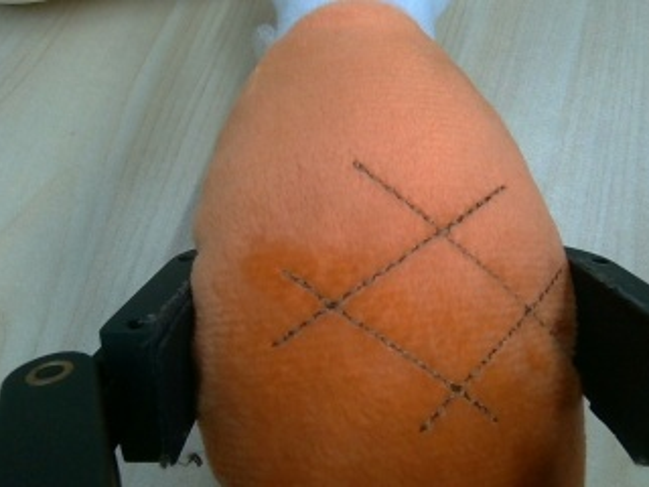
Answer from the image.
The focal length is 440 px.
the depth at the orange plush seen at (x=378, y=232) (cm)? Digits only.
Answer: 6.7
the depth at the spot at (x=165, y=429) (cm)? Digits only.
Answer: 6.8
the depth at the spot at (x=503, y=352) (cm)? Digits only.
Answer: 6.8
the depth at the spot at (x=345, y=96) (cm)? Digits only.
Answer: 7.3
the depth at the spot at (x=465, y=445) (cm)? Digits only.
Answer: 6.6
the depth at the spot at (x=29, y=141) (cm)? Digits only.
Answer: 12.8
